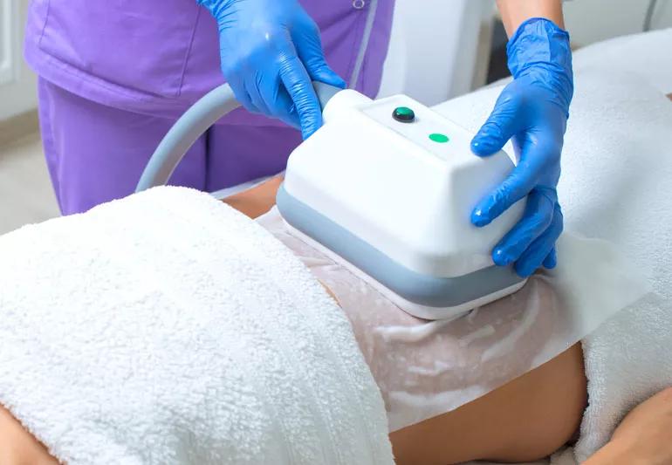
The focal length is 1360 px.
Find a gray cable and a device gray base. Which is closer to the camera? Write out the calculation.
Gray cable: pixel (196, 129), depth ≈ 122.0 cm
Device gray base: pixel (391, 267), depth ≈ 101.9 cm
Compare the depths: 101.9 < 122.0
Answer: device gray base
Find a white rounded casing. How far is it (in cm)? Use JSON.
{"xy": [401, 184], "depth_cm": 100.3}
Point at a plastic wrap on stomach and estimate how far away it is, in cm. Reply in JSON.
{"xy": [468, 339], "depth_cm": 105.3}
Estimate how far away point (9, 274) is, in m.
0.934
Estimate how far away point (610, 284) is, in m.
1.124
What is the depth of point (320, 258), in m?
1.083
